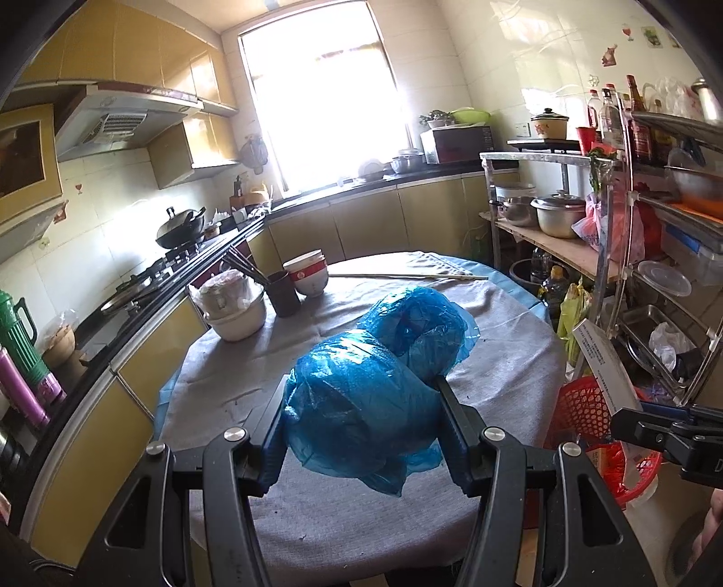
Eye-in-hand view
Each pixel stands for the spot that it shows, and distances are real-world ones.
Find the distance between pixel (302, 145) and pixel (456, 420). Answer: 2391 mm
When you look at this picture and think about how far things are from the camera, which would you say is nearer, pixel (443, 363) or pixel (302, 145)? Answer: pixel (443, 363)
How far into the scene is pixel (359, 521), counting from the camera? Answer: 246 mm
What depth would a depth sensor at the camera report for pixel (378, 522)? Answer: 240 mm
